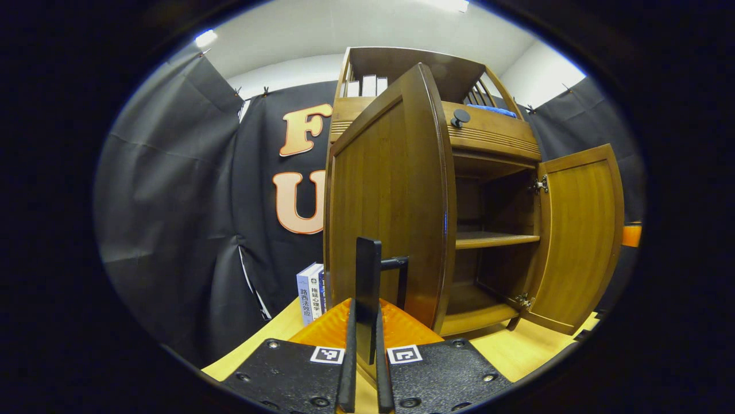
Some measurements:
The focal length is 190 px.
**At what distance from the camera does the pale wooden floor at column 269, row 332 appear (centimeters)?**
39.0 centimeters

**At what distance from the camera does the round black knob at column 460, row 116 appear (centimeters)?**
30.7 centimeters

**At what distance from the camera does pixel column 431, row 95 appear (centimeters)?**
12.8 centimeters

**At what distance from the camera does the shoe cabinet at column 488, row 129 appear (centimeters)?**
33.4 centimeters

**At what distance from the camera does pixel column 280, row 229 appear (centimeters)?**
80.8 centimeters

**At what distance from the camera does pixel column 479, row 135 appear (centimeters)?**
33.4 centimeters

